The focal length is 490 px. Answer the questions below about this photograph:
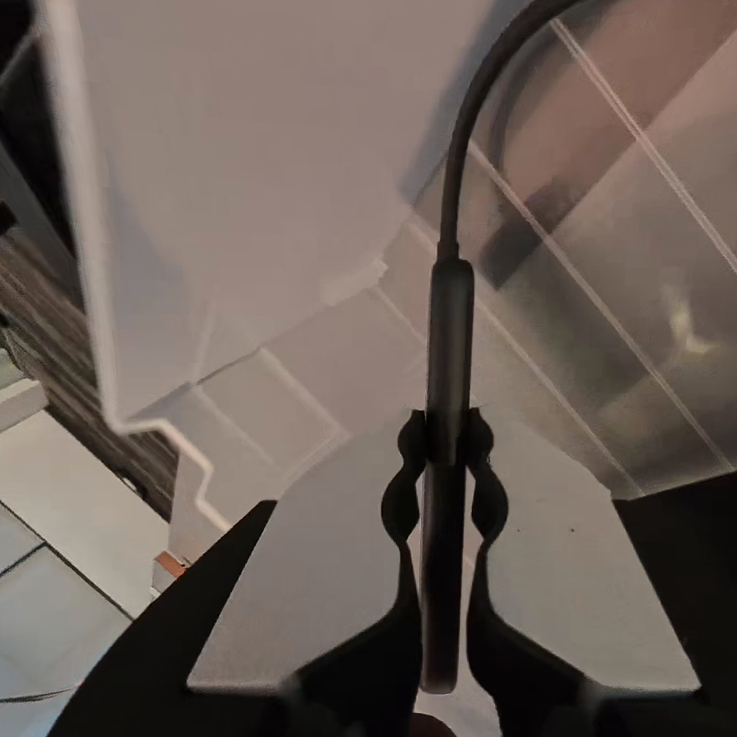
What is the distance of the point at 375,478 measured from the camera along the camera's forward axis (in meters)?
0.097

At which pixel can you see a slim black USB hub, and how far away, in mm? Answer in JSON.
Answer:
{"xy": [447, 351], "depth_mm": 122}

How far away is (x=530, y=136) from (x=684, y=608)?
4.74 inches

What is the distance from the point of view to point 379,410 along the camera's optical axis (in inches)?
7.18

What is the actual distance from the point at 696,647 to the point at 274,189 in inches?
4.22

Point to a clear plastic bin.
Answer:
[214,135]

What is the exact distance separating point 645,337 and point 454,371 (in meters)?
0.063

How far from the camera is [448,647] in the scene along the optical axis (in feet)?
0.398

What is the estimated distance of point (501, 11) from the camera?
0.419 feet

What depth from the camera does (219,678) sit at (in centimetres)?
6.1

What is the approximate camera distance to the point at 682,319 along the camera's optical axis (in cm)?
12.9

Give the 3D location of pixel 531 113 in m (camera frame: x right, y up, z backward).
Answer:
(0.043, 0.063, -0.134)

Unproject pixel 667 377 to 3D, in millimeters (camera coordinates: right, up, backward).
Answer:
(91, -3, -139)

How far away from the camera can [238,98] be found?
0.081 m

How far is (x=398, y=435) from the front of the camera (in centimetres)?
11.1
